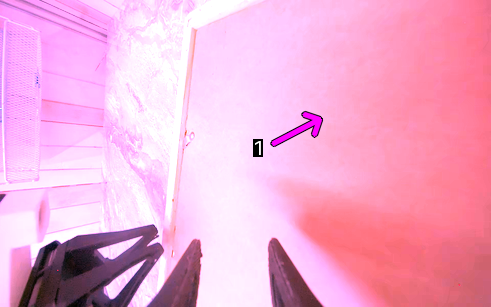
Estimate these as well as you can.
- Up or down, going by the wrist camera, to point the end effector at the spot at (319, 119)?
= up
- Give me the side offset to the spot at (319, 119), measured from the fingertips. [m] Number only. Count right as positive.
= +0.051
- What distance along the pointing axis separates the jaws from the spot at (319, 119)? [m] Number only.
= 0.035
